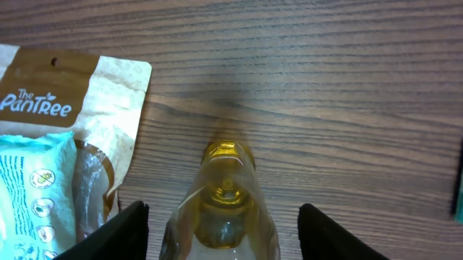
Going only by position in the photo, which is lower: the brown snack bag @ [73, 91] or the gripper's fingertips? the gripper's fingertips
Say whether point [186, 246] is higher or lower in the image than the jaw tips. lower
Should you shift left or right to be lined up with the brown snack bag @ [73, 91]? left
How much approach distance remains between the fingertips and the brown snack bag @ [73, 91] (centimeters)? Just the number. 10.6
